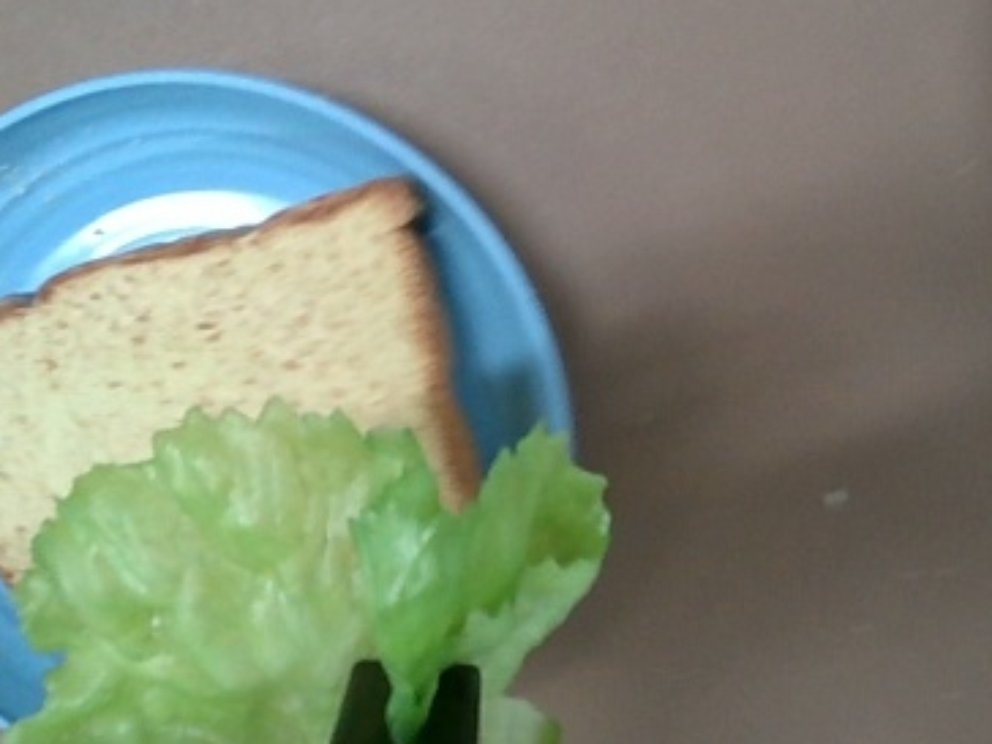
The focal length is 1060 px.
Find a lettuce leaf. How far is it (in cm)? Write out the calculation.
Location: (213, 579)
Edge pixels: (21, 608), (546, 634)
Apparent size = √((546 − 21)² + (634 − 608)²) = 526 px
Actual size ≈ 9.2 cm
Depth = focal length × actual size ÷ apparent size = 1060 × 9.2 ÷ 526 = 18.5 cm
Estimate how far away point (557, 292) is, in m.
0.296
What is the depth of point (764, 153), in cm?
28.5
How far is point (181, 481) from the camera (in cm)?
18.2
